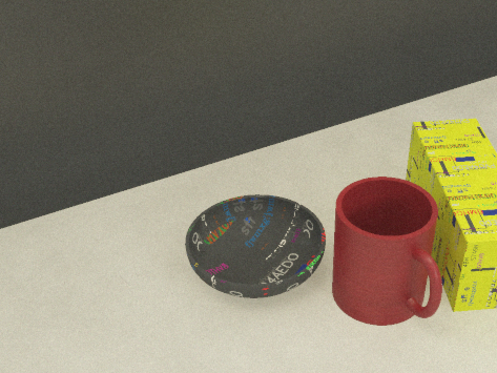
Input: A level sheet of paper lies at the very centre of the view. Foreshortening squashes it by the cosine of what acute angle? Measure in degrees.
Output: 53
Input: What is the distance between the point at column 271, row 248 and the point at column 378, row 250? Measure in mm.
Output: 162
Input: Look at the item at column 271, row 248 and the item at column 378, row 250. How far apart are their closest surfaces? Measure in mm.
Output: 10
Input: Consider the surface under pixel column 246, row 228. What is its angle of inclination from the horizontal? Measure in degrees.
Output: 33
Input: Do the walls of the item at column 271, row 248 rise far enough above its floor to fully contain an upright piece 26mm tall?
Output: Yep
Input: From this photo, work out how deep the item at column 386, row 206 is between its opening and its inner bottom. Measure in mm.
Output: 100
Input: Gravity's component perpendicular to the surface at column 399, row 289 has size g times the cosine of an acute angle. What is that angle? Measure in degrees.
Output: 90
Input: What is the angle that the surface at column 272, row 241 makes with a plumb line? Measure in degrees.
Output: 67
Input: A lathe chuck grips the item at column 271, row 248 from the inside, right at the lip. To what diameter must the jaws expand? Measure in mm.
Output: 127
